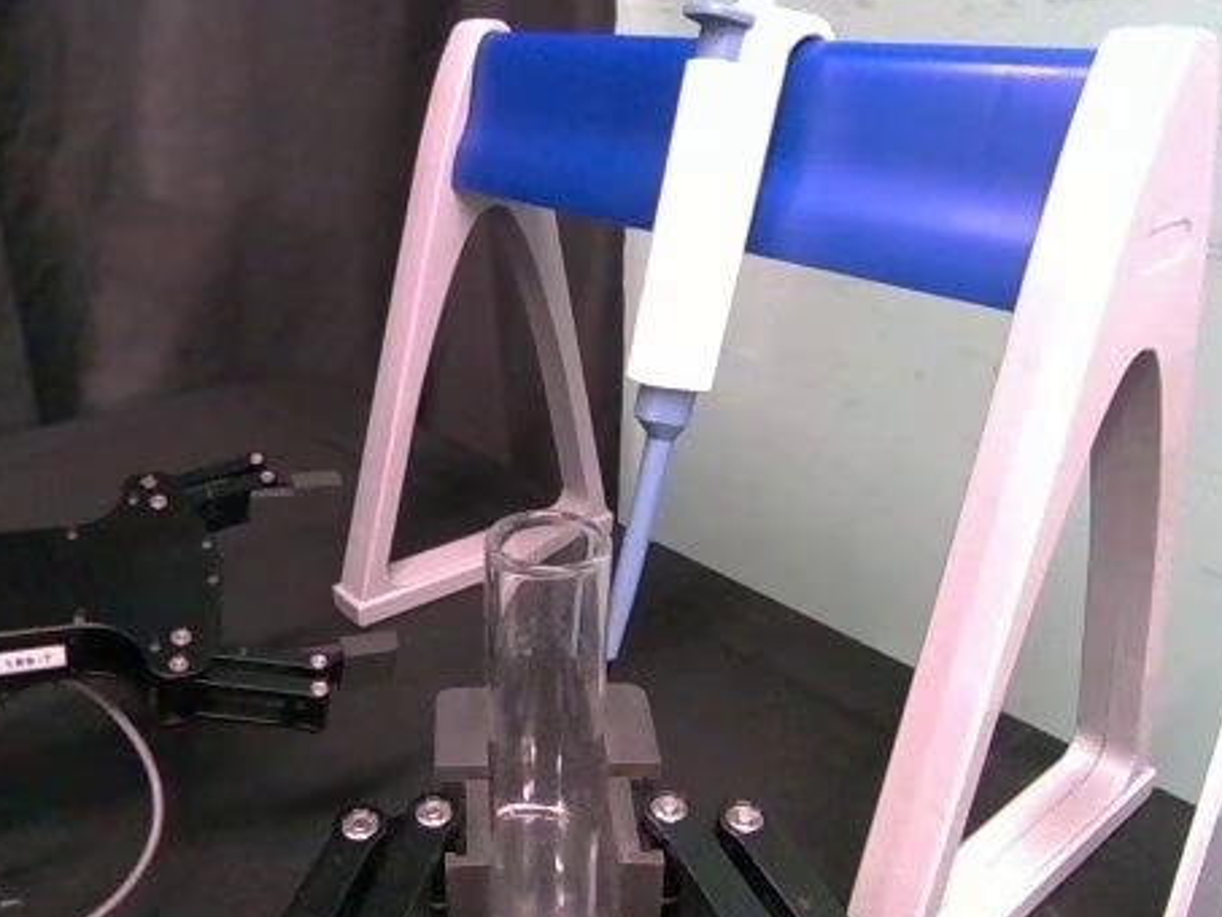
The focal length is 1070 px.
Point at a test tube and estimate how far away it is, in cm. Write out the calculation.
Pixel: (548, 726)
Edge pixels: (492, 724), (600, 724)
Size in pixels = 600 - 492 = 108 px
Actual size: about 1.5 cm
Distance from the camera = focal length * actual size / size in pixels = 1070 * 1.5 / 108 = 14.9 cm
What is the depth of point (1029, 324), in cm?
26.5
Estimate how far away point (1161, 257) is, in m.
0.268
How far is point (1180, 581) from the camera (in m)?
0.647
